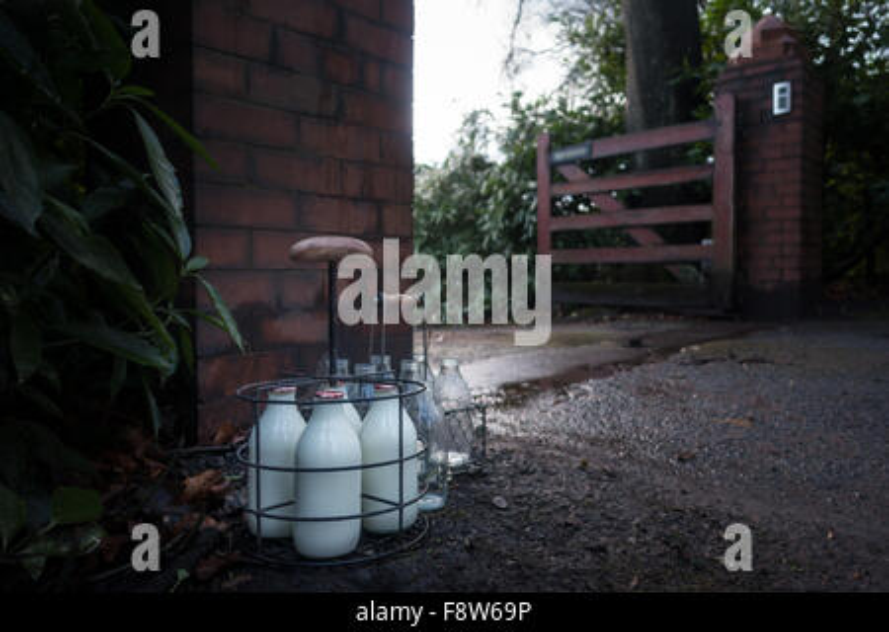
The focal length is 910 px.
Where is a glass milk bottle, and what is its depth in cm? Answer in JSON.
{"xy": [328, 484], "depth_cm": 112.4}
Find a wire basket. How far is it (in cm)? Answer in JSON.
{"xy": [392, 506], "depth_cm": 118.9}
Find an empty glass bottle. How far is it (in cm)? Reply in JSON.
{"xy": [427, 437], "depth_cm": 139.5}
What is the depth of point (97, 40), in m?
1.11
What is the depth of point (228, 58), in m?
1.56
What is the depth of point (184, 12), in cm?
151.1
